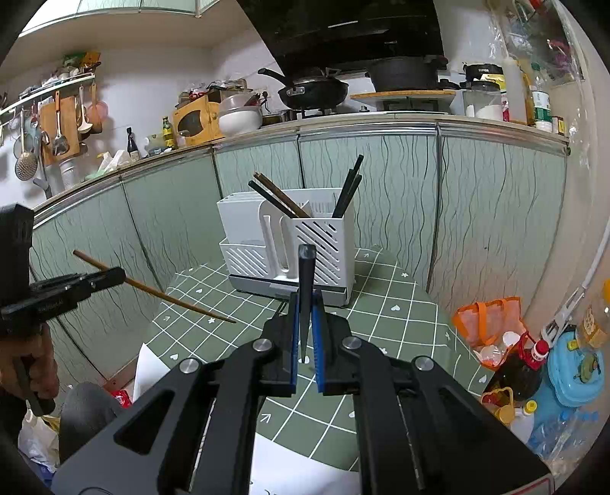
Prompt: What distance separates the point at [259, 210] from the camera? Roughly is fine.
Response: 37 centimetres

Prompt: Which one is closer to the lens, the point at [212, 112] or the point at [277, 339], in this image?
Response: the point at [277, 339]

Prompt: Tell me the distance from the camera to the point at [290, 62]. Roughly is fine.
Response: 103 centimetres

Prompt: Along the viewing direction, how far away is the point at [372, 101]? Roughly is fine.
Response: 80 centimetres

